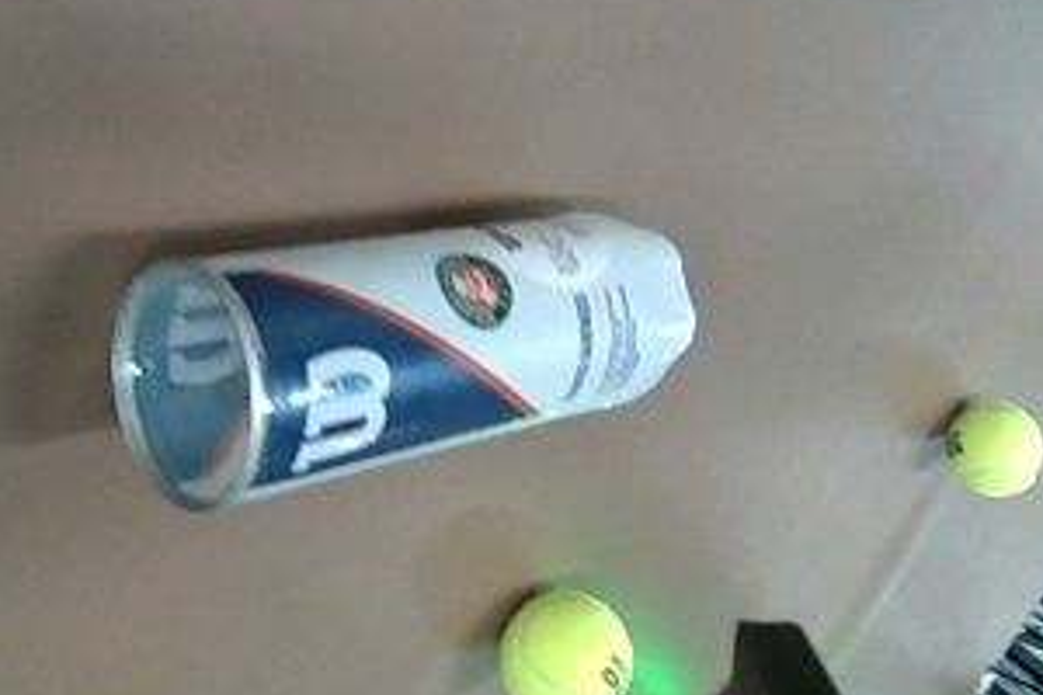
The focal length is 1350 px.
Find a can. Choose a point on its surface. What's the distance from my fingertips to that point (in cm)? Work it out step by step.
Where the fingertips would meet: pixel (336, 694), depth ≈ 16.4 cm
Can: pixel (408, 356), depth ≈ 39.7 cm
Forward = object depth - fingertip depth = 39.7 - 16.4 = 23.3 cm
Right of the fingertips ≈ 0.7 cm
Down from the fingertips ≈ -1.2 cm
Distance = sqrt(forward^2 + right^2 + down^2) = sqrt(23.3^2 + 0.7^2 + (-1.2)^2) = 23.3 cm
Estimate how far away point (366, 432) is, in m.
0.392
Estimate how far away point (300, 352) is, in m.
0.373
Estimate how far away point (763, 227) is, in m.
0.660
